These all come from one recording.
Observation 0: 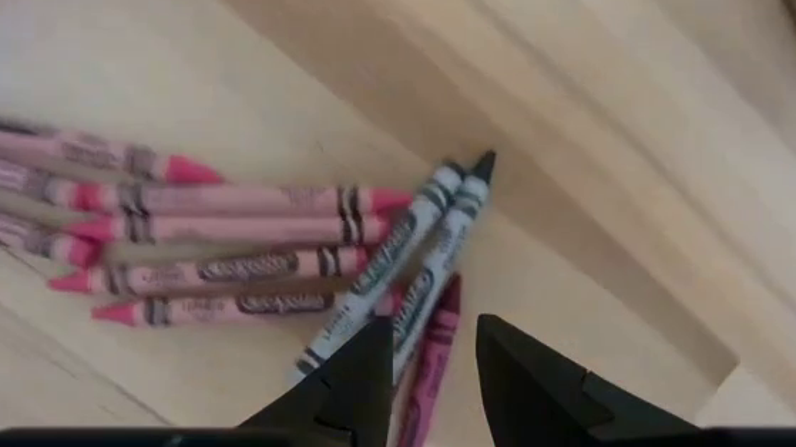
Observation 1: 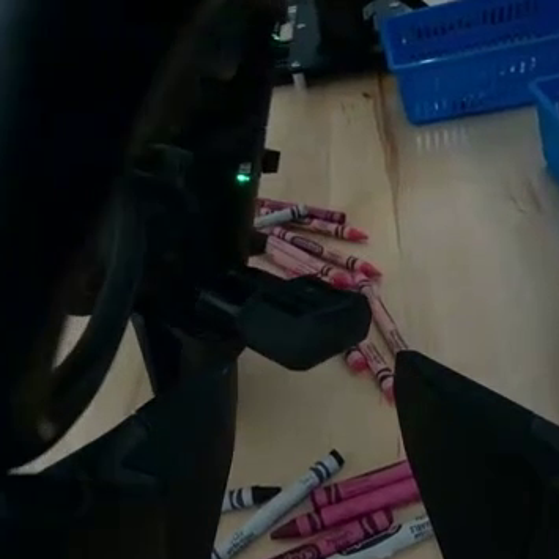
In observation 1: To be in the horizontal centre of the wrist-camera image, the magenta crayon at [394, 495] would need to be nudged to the left.
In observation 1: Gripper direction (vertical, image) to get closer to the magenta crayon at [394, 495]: down.
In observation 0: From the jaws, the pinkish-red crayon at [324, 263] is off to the left as seen in the photo.
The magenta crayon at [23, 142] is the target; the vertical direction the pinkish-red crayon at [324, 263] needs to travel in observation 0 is up.
